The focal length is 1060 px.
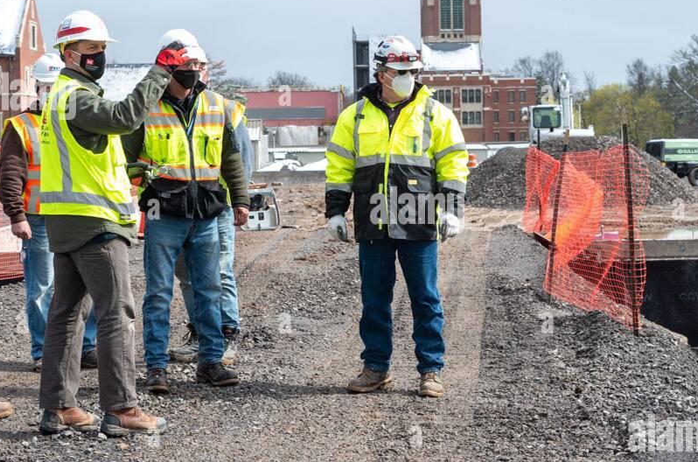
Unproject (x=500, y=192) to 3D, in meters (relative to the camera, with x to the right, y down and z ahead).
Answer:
(5.03, -1.26, 35.00)

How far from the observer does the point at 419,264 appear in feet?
24.1

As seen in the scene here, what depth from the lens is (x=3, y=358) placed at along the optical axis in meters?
9.00

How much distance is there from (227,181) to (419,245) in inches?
58.7

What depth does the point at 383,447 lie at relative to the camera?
19.9 ft

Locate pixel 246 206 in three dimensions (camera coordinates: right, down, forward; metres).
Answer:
(-0.73, -0.18, 7.69)

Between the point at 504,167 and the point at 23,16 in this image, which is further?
the point at 23,16

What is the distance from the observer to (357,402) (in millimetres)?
7236

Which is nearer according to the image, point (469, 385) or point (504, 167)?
point (469, 385)

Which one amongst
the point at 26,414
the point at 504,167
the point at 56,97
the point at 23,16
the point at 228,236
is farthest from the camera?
the point at 23,16

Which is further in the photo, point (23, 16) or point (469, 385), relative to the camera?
point (23, 16)

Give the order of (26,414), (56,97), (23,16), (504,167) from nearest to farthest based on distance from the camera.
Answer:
1. (56,97)
2. (26,414)
3. (504,167)
4. (23,16)

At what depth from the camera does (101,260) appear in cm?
597

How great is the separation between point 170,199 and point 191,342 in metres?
2.29

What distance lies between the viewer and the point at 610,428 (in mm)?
6408

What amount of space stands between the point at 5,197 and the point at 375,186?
109 inches

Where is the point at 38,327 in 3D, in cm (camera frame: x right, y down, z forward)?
(-239, 74, 832)

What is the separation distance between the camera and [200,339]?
25.0 ft

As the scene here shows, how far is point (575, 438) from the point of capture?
6.19 metres

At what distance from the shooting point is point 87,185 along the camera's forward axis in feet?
19.5

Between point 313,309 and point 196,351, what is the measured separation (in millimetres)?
2995

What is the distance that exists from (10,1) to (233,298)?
59875 mm

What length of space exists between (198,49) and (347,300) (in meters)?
5.61
